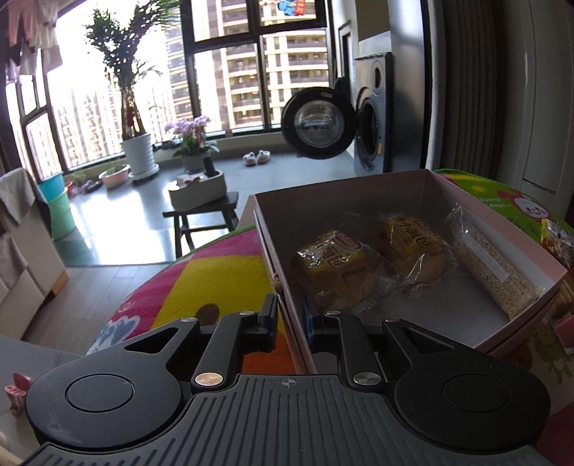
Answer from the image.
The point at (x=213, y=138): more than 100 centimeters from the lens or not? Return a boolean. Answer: True
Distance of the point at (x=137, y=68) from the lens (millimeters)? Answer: 1870 millimeters.
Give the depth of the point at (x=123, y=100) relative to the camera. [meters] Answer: 1.911 meters.
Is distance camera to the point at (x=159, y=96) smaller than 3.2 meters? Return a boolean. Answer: True
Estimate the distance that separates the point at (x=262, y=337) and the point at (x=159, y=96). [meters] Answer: 2.859 meters.
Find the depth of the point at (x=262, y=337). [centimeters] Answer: 9.3 centimeters.
